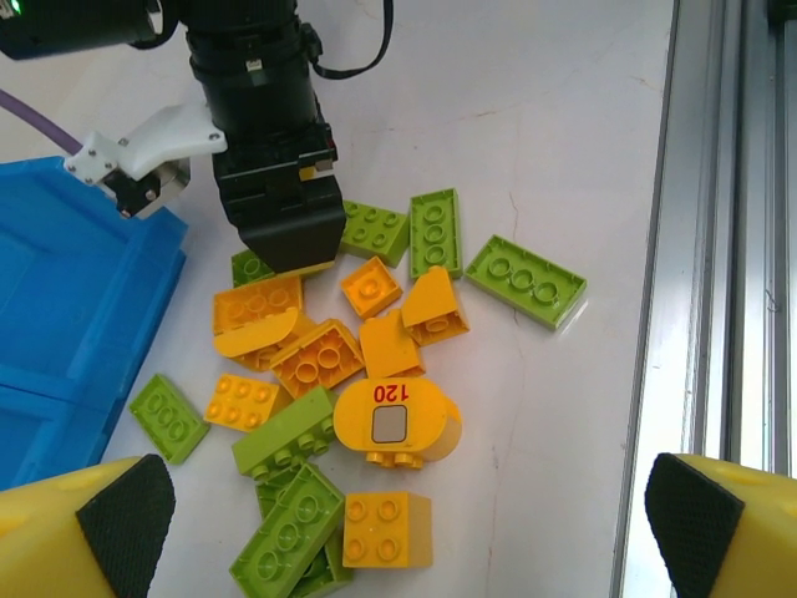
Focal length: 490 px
Q: How deep is the small green lego @ (x=436, y=246) relative to the fingertips, in the gripper's pointing direction? Answer in a sentence.
A: That'd be 22.9 centimetres.
Q: How deep is the lime green brick @ (x=305, y=516) relative to the fingertips, in the gripper's pointing direction? Answer in a sentence.
A: That'd be 10.4 centimetres.
Q: How deep is the orange lego @ (x=369, y=287) relative to the fingertips, in the gripper's pointing direction? Answer in a sentence.
A: That'd be 22.5 centimetres.
Q: I'm trying to aim at the lime green brick @ (x=305, y=516) — tell me the sideways and up/down shift. Answer in a sentence.
A: Shift it 4.9 centimetres left and 13.3 centimetres down.
